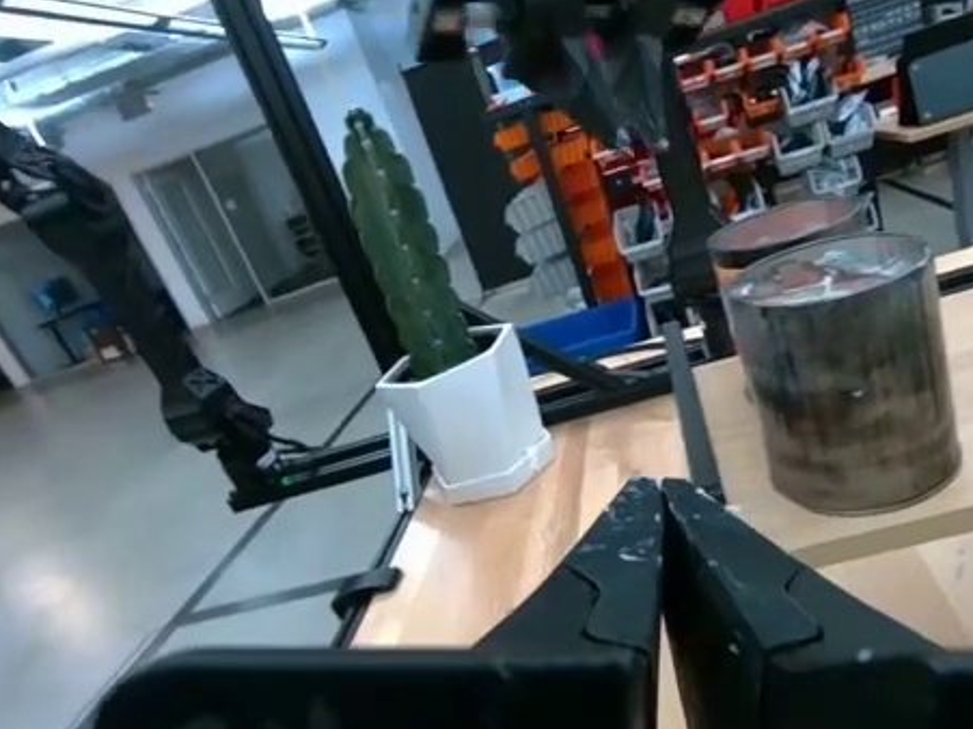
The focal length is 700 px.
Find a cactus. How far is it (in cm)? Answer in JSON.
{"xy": [398, 234], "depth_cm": 62.4}
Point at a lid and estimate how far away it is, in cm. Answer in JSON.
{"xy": [795, 221], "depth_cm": 35.7}
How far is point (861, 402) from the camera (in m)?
0.25
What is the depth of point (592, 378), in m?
0.78
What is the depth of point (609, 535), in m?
0.08
